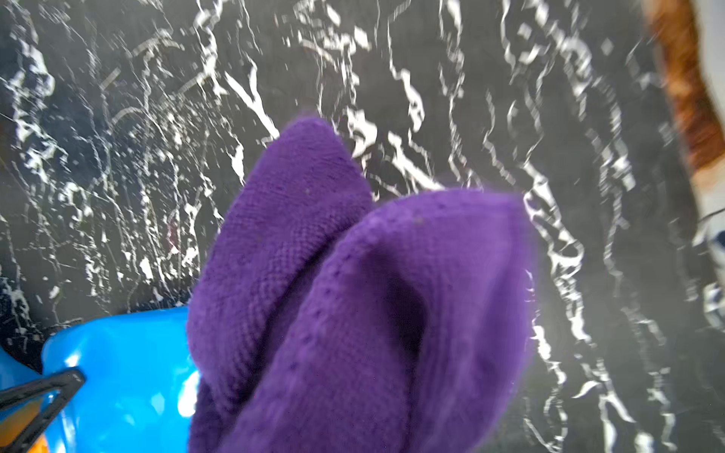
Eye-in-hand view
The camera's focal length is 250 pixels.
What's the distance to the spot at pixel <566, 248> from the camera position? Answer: 22.3 cm.
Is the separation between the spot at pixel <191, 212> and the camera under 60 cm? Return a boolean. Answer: True
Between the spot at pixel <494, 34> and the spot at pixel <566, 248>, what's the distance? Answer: 19.0 cm.
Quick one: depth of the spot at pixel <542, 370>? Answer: 22.7 cm.
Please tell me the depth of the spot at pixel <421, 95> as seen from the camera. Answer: 23.5 cm.
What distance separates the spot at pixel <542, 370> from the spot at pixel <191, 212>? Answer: 36.1 cm.
